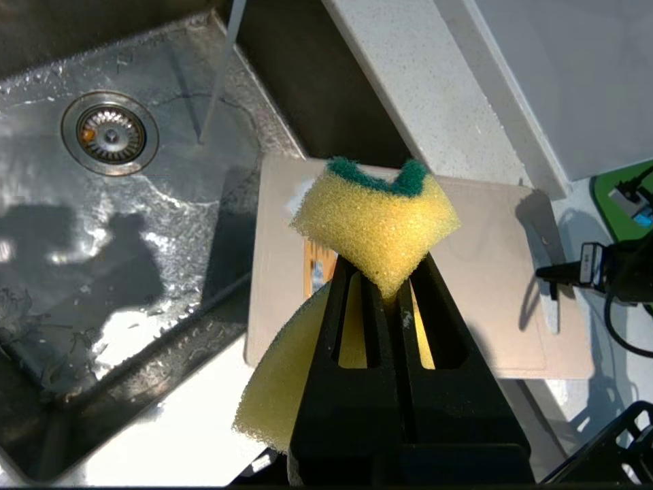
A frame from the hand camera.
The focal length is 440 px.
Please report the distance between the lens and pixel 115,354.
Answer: Close to 55.2 cm.
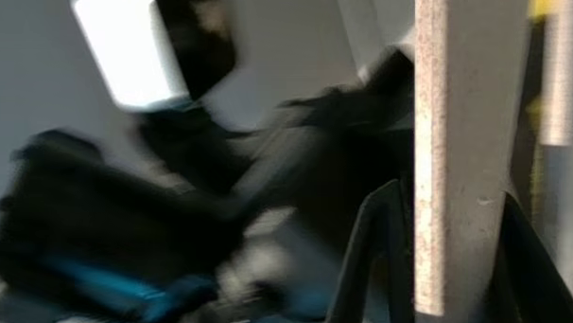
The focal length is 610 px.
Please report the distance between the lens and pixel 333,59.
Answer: Close to 96.7 cm.
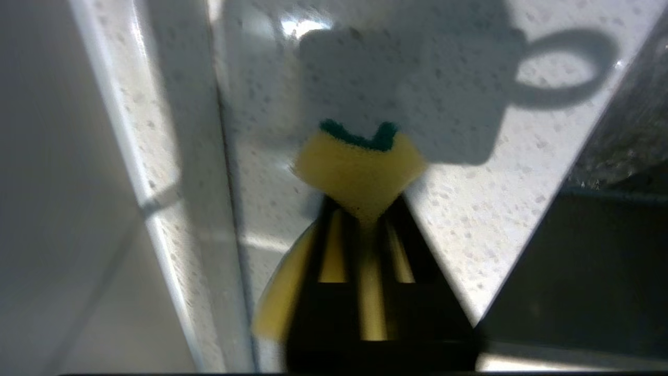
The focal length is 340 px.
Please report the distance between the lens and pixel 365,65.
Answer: Close to 12.7 cm.
